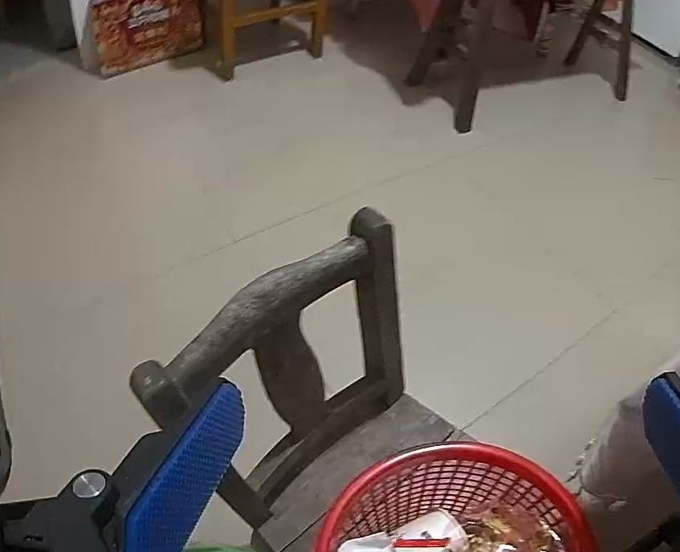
distance from camera to pixel (587, 415)? In millimeters, please. Just the number.

804

Compute the depth of pixel (582, 304) in camera coordinates. In millimeters, please. Just the number.

970

Give the depth of pixel (625, 176) relative to the camera. In millimeters, please. Just the number.

1264

